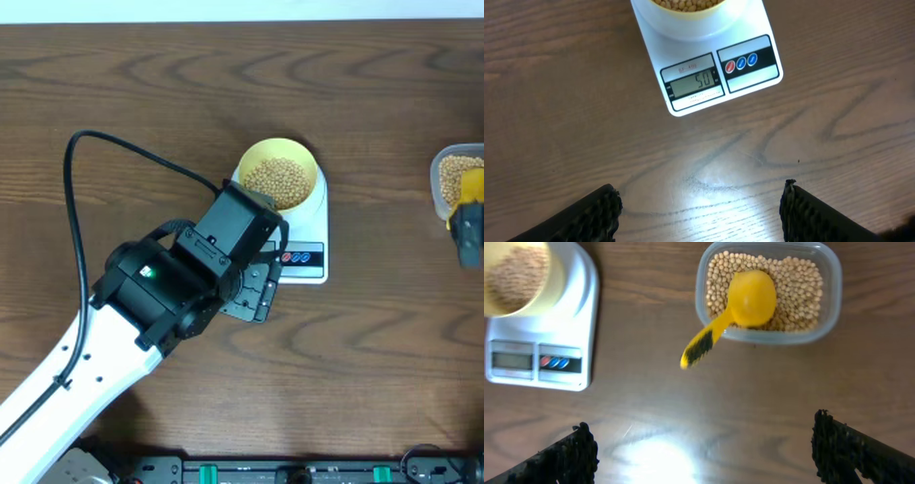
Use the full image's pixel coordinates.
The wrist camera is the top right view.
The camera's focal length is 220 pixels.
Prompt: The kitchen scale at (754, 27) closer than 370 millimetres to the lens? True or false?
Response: true

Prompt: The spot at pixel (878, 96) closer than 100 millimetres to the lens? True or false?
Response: false

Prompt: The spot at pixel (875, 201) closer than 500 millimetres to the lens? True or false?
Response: true

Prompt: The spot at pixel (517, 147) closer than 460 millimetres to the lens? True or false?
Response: true

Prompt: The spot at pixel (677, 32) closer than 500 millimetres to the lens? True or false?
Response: true

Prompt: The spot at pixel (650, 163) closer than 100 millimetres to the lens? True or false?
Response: false

